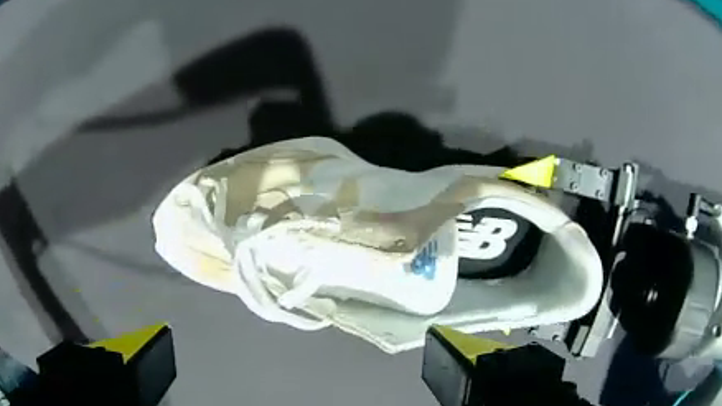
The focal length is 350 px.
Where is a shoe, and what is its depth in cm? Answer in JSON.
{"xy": [323, 238], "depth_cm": 17.0}
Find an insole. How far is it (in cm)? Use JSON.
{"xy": [500, 240], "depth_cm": 19.9}
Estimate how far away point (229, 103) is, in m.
0.26
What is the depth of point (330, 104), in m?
0.24
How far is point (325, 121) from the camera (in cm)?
24.8
